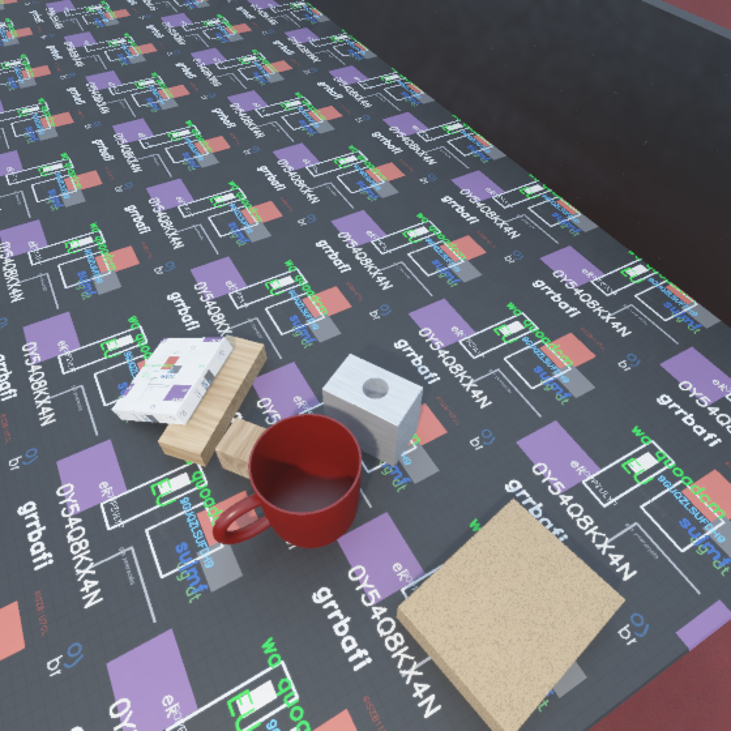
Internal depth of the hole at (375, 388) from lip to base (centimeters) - 2.2 cm
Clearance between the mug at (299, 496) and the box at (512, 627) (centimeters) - 7.0 cm
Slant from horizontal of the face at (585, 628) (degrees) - 0 deg
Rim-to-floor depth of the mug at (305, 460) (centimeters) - 6.9 cm
